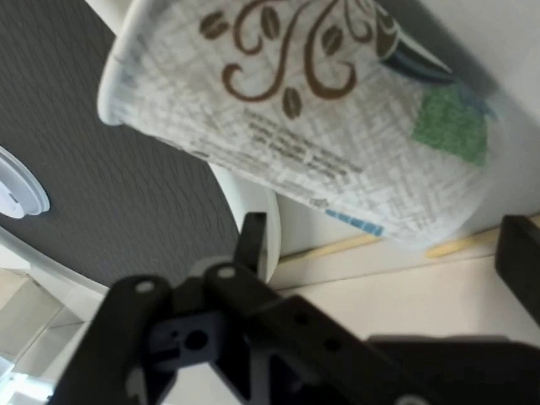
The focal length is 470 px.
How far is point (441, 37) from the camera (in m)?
0.168
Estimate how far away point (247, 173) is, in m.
0.141
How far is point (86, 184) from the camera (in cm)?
33.9
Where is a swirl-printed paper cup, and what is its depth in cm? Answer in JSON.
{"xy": [267, 72], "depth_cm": 12.3}
